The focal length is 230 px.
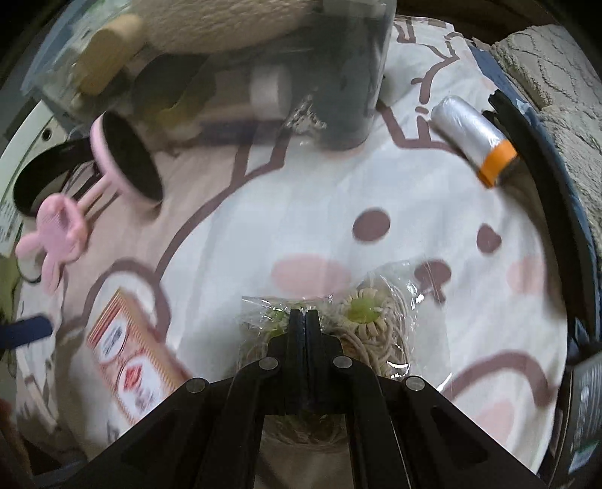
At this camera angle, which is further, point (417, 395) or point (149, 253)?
point (149, 253)

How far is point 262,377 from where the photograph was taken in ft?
0.229

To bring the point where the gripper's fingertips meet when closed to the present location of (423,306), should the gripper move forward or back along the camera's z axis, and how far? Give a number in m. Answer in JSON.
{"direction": "back", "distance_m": 0.019}

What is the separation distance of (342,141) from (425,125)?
3.46 inches

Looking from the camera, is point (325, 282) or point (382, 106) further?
point (382, 106)

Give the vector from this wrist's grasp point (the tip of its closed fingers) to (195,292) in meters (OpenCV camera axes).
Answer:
(-0.066, -0.016, 0.000)

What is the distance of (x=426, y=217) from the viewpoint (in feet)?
0.429

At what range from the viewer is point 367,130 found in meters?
0.165

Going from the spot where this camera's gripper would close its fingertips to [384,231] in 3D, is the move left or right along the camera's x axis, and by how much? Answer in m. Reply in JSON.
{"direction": "right", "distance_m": 0.048}

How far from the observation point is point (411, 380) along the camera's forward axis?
6.9cm

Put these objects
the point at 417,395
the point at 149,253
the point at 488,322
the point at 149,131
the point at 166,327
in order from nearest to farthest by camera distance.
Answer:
1. the point at 417,395
2. the point at 488,322
3. the point at 166,327
4. the point at 149,253
5. the point at 149,131

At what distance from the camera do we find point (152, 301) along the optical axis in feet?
0.427

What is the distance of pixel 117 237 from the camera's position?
0.157 metres

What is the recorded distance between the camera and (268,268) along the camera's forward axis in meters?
0.131

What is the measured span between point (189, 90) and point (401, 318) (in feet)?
0.692

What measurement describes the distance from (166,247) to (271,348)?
11.0 centimetres

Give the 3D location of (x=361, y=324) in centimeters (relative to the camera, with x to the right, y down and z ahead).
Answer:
(2.9, 3.2, 11.0)

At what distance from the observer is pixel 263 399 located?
0.066m

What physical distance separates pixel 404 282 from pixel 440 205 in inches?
2.46

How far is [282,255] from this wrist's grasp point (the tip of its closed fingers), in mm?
41

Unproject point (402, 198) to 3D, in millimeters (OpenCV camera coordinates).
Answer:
(66, -40, 140)

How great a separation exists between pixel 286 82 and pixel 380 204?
101mm

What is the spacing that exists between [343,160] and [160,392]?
20.7cm

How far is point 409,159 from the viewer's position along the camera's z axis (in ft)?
0.506

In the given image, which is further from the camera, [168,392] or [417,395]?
[168,392]

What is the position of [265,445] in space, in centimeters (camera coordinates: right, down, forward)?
(-2.0, 9.9, 9.3)

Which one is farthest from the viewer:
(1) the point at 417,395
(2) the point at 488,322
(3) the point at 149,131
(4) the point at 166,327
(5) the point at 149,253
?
(3) the point at 149,131
